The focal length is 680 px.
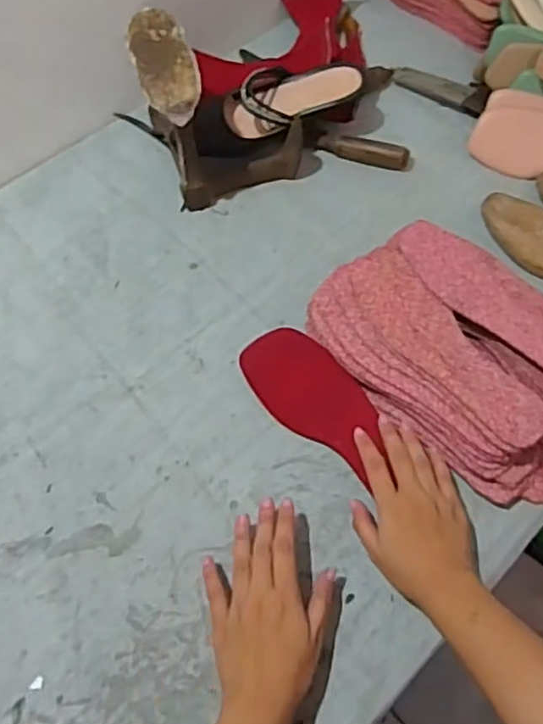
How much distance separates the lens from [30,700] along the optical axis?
603mm

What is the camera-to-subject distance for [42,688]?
1.989ft

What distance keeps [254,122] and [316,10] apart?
26.0cm

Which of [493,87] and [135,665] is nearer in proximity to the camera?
[135,665]

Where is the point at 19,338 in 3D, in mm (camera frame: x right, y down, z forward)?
(-263, -29, 748)

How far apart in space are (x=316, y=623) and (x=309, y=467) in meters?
0.142

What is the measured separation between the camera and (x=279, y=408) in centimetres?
68.5

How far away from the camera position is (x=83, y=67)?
79.1 centimetres

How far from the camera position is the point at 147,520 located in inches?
25.85

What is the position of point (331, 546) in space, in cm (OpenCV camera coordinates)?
(5.6, 16.0, 63.1)

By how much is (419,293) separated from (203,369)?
0.235 meters

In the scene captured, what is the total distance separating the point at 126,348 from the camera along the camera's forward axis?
730 millimetres

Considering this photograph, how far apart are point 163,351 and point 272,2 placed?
549 millimetres

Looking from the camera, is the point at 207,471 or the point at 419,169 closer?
the point at 207,471

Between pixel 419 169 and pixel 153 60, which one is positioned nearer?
pixel 153 60

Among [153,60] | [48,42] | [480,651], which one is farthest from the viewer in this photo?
[48,42]

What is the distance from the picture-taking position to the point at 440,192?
2.607 feet

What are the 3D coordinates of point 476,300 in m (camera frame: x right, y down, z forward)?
(0.208, -0.063, 0.669)

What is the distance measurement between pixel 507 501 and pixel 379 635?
16.0 centimetres

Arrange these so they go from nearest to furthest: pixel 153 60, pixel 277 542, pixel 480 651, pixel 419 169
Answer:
1. pixel 480 651
2. pixel 277 542
3. pixel 153 60
4. pixel 419 169

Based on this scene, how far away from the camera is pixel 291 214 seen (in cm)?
79.7

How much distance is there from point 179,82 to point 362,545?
47.4 centimetres

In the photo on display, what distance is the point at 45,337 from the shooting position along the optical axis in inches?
29.40
